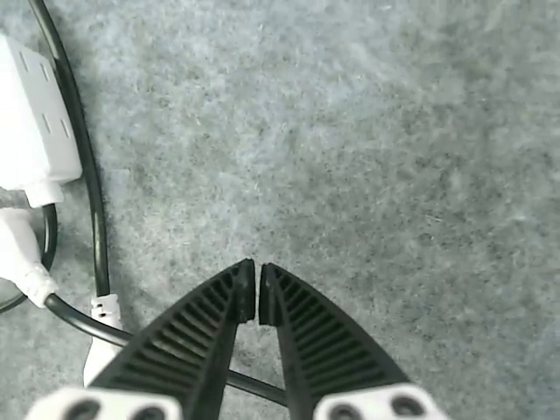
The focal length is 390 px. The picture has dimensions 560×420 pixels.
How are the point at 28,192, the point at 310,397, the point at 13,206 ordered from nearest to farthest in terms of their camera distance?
the point at 310,397, the point at 28,192, the point at 13,206

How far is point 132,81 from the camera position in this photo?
0.500ft

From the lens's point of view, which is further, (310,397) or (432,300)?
(432,300)

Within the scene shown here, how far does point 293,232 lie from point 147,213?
0.186 feet

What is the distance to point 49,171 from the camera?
13.2cm

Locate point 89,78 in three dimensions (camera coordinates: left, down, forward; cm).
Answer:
(7.7, -5.2, 15.4)

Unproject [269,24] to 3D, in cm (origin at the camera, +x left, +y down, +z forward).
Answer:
(0.7, -6.9, 14.7)

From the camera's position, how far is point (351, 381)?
8.3 centimetres

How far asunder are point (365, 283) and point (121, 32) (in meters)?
0.133

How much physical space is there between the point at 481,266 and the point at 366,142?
60 mm

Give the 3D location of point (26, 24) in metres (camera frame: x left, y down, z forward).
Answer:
(0.105, -0.074, 0.157)

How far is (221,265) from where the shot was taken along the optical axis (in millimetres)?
149

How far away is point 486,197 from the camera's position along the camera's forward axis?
139mm

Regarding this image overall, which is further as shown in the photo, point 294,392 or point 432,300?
point 432,300

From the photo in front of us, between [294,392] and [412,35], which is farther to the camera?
[412,35]

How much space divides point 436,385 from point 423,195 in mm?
68

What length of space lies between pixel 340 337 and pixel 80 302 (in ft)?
0.363

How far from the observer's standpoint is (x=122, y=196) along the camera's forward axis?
0.501 feet

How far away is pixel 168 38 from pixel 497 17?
0.120 meters

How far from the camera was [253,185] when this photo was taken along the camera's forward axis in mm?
148

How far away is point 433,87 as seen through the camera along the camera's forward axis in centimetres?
14.1

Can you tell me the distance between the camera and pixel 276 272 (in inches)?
4.88

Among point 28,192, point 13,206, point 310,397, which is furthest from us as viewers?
point 13,206
